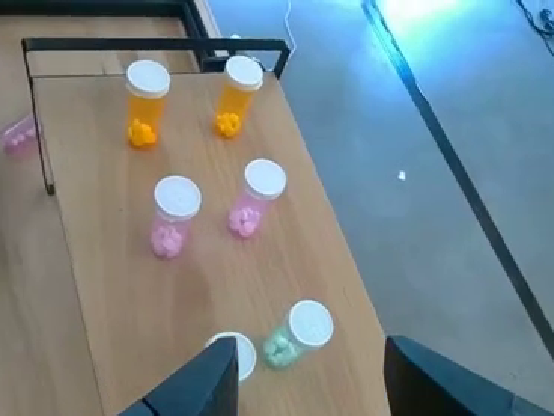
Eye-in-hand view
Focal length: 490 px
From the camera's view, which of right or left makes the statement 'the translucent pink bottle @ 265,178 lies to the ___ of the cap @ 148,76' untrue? left
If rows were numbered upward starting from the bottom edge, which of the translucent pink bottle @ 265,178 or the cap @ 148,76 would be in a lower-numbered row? the translucent pink bottle
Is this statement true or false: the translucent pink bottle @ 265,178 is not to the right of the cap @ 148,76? false
